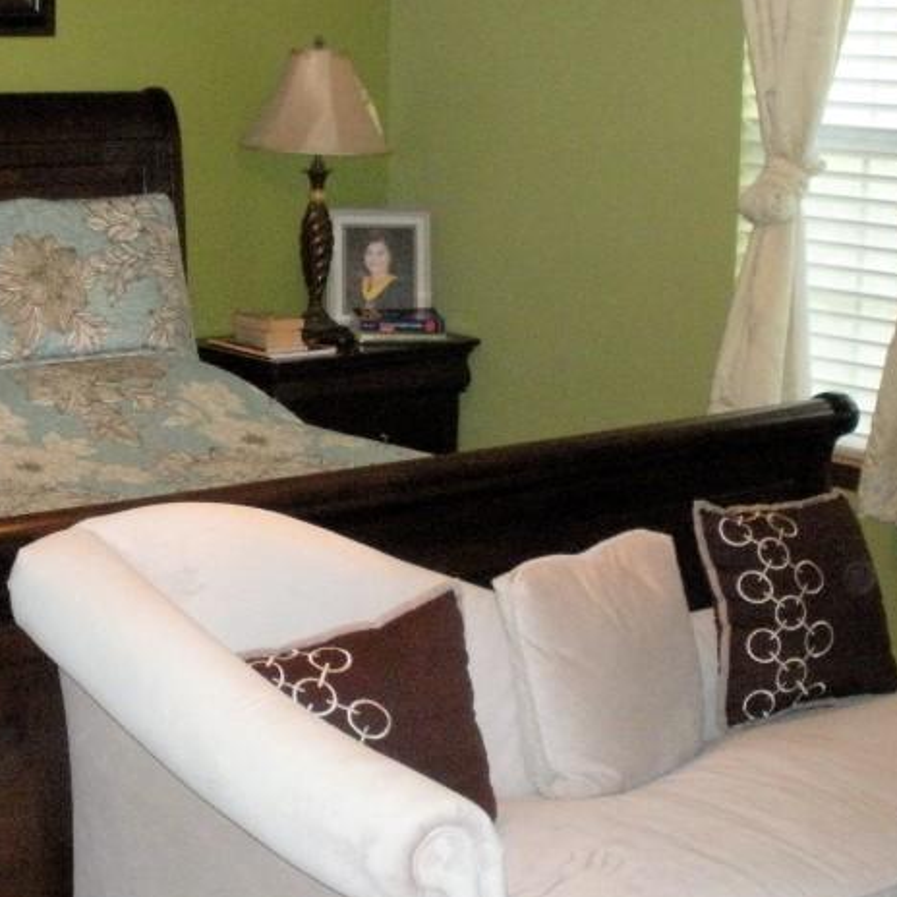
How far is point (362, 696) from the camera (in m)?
2.70
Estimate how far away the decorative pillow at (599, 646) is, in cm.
311.3
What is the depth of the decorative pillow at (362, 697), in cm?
276.5
